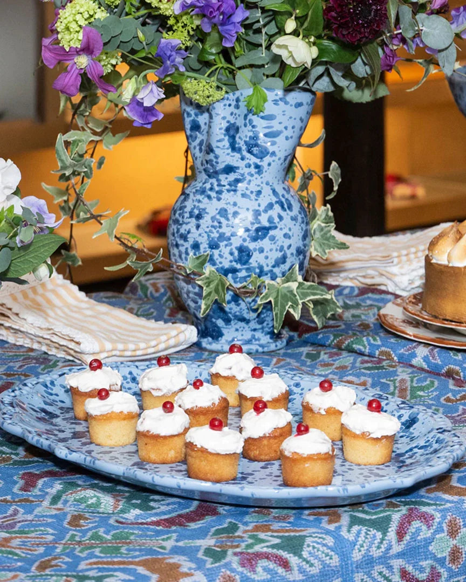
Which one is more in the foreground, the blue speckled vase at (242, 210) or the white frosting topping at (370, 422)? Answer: the white frosting topping
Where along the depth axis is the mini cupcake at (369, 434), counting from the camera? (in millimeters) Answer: 1203mm
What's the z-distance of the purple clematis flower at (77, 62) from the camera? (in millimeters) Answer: 1455mm
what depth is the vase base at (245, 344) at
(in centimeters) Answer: 160.6cm
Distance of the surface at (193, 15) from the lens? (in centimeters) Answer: 147.5cm
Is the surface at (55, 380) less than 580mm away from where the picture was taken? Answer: nope
